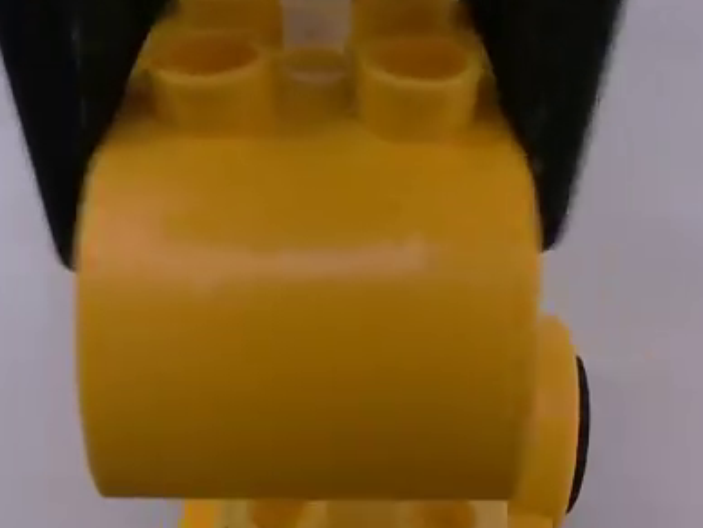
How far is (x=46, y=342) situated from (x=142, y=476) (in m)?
0.099

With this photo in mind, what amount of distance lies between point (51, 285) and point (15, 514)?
5.4 cm

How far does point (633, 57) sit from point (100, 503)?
7.66 inches

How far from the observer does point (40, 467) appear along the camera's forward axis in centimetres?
12.0

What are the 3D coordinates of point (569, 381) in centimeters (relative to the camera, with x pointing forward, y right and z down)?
(9.0, 2.8, 1.5)

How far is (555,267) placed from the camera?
0.156 metres

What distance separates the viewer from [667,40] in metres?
0.230

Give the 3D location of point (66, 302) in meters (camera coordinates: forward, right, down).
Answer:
(0.148, -0.060, 0.008)

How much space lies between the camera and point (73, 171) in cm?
5.4

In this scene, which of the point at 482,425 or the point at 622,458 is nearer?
the point at 482,425

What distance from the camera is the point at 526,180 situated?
0.053m

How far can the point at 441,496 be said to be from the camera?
0.054 meters

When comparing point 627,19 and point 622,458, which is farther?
point 627,19

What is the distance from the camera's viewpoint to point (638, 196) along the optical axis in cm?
17.4

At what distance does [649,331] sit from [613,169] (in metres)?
0.053

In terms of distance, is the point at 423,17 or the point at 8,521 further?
the point at 8,521

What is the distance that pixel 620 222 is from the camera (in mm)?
167
